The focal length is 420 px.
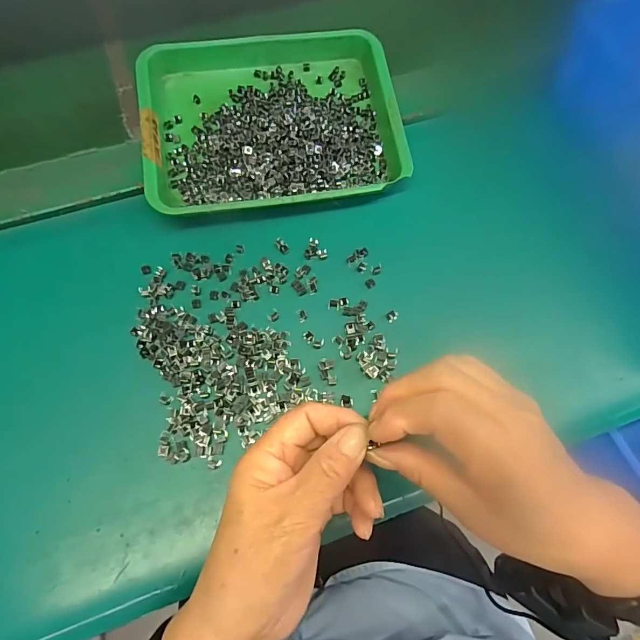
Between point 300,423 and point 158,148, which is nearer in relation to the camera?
point 300,423

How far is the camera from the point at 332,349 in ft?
1.00

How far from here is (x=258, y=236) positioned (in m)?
0.34

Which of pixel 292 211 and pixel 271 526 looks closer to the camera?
pixel 271 526

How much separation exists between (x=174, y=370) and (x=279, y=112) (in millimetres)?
238

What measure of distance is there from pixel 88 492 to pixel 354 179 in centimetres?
81.6

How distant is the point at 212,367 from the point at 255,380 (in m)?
0.03

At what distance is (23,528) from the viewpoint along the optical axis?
28.45 inches

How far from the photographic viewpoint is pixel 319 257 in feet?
1.09

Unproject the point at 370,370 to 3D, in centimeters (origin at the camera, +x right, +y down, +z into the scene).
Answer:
(3.6, 3.6, 29.5)

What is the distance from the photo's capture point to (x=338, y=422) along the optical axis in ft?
0.75

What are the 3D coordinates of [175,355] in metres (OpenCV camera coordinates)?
(-0.103, 0.025, 0.299)

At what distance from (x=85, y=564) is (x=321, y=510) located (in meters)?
0.84

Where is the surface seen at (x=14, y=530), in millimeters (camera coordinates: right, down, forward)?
(-516, 355, 705)

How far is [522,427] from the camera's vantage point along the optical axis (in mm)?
189

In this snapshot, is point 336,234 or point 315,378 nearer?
point 315,378

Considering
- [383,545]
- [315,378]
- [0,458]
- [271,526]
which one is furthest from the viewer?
[0,458]

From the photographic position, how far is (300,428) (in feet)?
0.74

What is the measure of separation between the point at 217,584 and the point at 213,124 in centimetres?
34.2

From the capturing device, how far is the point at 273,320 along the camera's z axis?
0.31m

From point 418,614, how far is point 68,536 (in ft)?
2.39

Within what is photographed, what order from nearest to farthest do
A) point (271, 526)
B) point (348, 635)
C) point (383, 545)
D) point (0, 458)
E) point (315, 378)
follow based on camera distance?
point (271, 526) < point (315, 378) < point (348, 635) < point (383, 545) < point (0, 458)

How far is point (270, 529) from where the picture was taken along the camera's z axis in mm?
193
